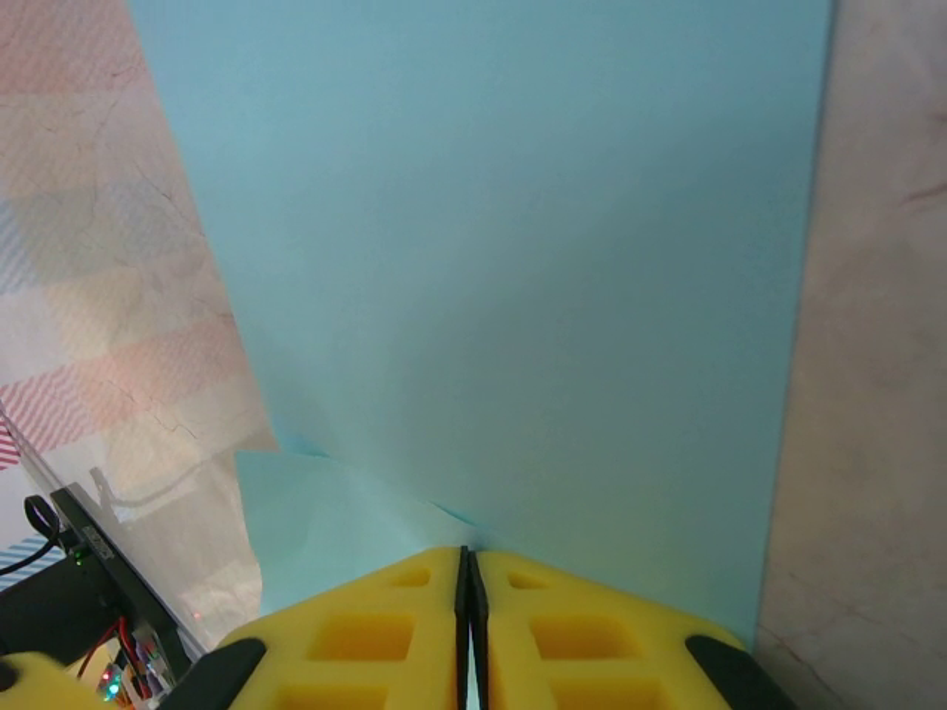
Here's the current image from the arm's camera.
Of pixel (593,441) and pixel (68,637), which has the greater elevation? The one that's higher is pixel (68,637).
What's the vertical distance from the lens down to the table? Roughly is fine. The camera is 5 centimetres above the table.
